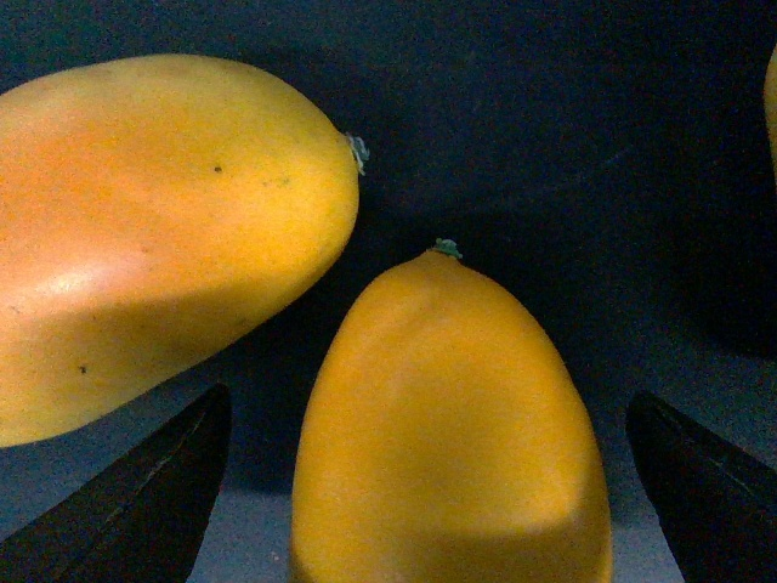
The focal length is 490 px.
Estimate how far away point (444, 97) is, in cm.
12.4
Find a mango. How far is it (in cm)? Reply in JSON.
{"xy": [449, 439], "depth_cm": 7.3}
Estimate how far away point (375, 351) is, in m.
0.078
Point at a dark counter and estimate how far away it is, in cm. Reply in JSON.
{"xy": [546, 146], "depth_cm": 12.3}
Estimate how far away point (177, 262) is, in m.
0.077
